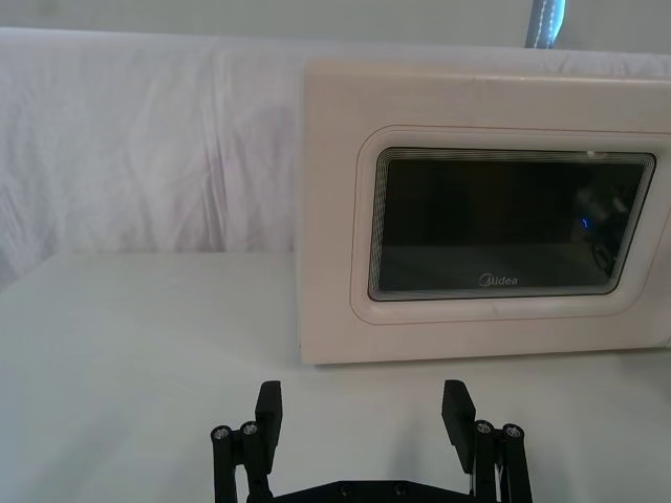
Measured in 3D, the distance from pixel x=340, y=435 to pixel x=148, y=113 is 21.0 inches.
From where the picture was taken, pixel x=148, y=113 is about 23.9 inches away.
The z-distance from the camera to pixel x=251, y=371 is 14.7 inches.
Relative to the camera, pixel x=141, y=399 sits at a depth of 13.4 inches.
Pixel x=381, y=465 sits 11.1 inches from the camera.
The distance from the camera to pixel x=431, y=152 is 11.8 inches.
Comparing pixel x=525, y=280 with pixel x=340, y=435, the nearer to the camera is pixel x=340, y=435.
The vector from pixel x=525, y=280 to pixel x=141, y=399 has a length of 13.4 inches.
